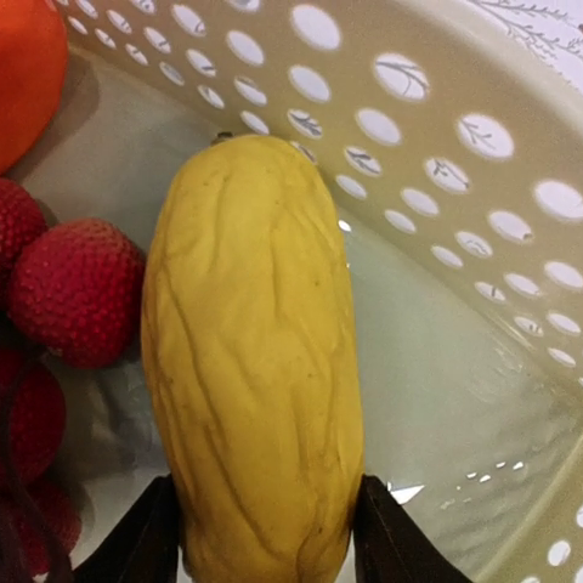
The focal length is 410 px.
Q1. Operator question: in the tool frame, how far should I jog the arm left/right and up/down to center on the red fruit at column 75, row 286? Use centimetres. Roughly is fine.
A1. 4 centimetres to the left, then 5 centimetres up

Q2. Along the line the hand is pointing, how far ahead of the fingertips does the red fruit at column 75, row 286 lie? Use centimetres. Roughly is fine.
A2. 2 centimetres

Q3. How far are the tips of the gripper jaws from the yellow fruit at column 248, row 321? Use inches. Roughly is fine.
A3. 2 inches

